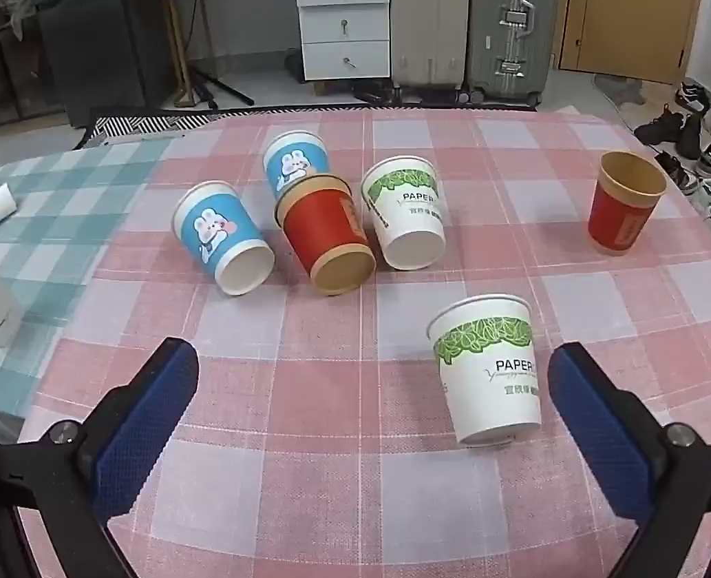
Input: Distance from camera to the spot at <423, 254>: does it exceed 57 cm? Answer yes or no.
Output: no
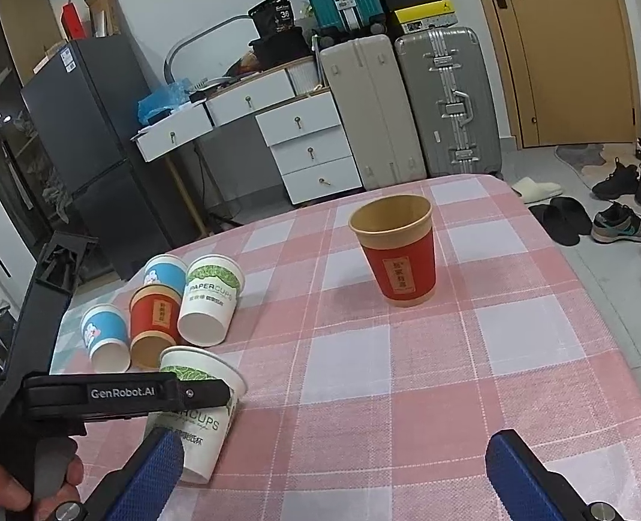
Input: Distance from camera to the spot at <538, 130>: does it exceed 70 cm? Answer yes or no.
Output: yes
